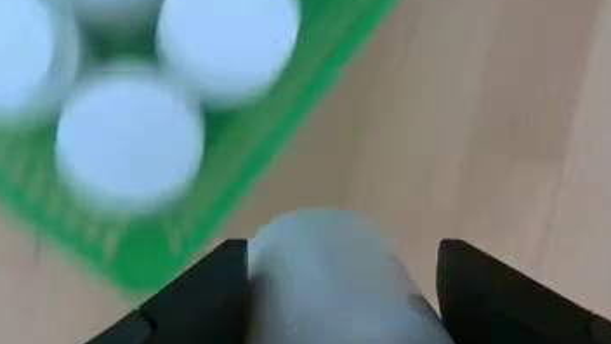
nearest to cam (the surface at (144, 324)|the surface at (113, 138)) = the surface at (144, 324)
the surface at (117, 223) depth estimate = 158 mm
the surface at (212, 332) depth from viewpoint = 78 mm
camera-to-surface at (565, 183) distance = 253 mm
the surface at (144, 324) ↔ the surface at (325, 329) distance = 23 mm
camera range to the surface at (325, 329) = 74 mm
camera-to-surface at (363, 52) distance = 229 mm
